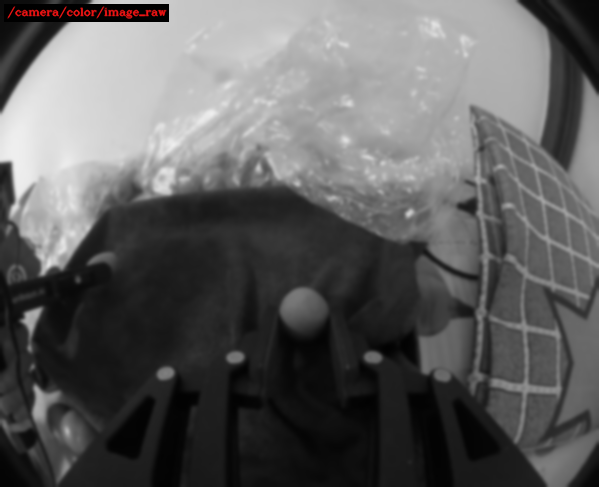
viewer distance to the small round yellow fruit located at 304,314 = 11 cm
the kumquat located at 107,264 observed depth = 15 cm
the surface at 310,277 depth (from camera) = 16 cm
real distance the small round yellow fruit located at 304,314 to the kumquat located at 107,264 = 18 cm
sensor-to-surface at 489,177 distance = 15 cm
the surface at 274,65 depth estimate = 20 cm
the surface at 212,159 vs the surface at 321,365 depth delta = 14 cm
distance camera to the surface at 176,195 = 20 cm
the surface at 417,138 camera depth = 14 cm
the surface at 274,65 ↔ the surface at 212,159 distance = 14 cm
